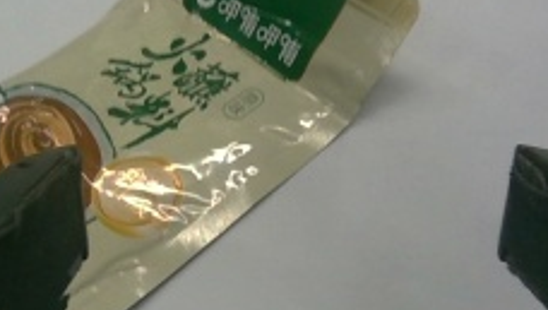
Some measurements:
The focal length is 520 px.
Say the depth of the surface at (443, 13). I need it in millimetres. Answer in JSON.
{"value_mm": 218}
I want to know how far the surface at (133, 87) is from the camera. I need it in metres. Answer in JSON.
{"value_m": 0.200}
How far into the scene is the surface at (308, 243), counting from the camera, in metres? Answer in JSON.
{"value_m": 0.166}
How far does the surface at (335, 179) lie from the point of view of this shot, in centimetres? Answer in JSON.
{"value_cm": 17.8}
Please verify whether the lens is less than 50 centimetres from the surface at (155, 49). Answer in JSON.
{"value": true}
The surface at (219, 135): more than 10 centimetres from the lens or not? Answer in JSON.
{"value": true}
